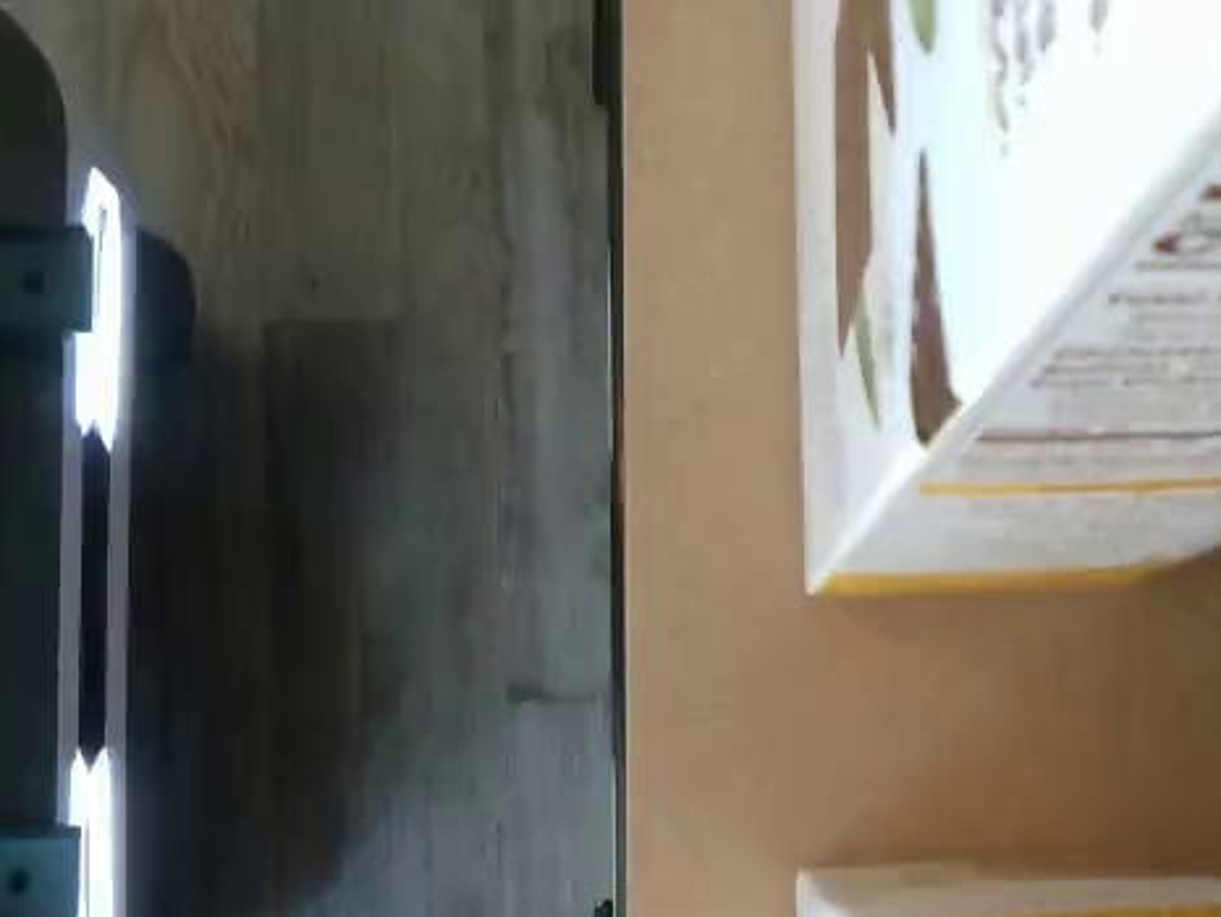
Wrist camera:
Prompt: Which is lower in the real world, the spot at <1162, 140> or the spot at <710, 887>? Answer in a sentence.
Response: It's the spot at <710, 887>.

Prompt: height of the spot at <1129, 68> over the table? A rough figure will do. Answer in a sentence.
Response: It's 7 inches up.

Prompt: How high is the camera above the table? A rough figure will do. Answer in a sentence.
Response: The camera is at 10 inches.

